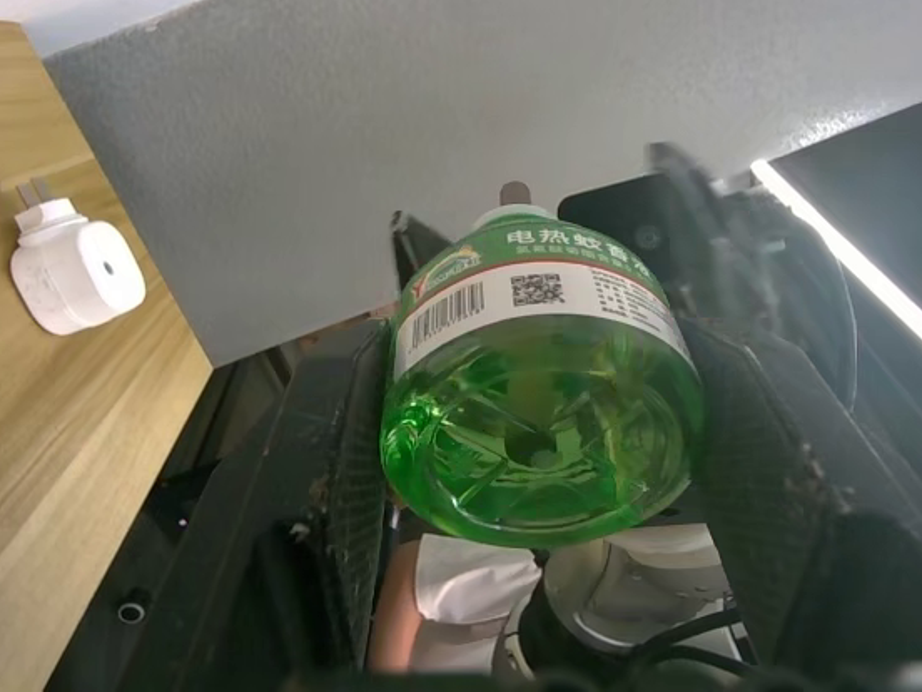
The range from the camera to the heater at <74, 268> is 34.8 centimetres.
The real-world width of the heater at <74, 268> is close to 6.3 centimetres.
